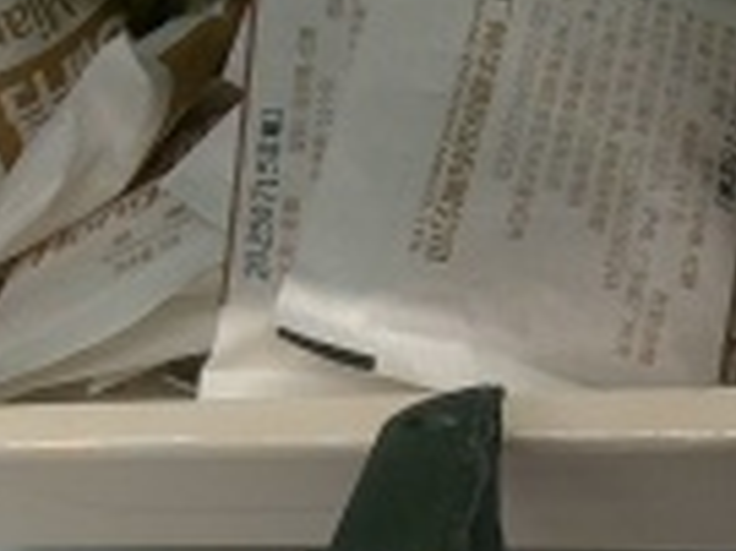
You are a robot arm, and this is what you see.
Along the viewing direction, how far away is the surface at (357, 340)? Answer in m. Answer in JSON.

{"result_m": 0.133}

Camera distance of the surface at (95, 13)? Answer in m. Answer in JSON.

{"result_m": 0.188}

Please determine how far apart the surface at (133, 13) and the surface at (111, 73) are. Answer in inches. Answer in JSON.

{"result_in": 1.0}

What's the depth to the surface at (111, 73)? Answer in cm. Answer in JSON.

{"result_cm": 17.2}

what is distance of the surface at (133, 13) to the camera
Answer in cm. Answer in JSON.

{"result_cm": 19.4}

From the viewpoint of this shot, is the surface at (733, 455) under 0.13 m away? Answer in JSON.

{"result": true}

